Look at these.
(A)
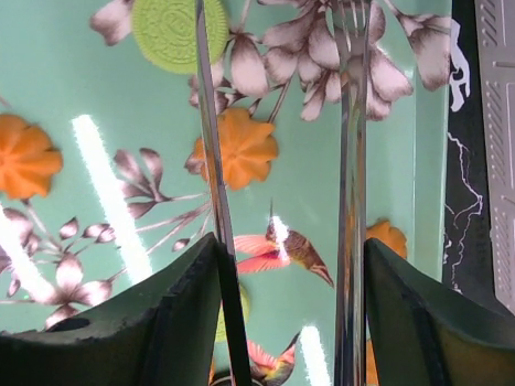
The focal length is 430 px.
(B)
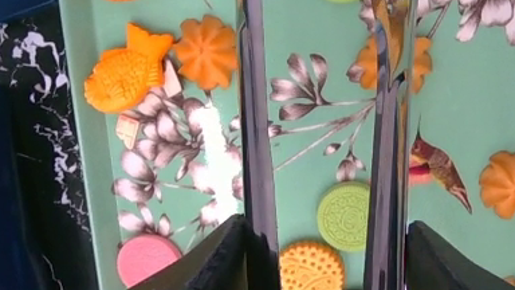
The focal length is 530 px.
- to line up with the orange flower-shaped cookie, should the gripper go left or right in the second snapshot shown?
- right
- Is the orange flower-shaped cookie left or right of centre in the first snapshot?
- left
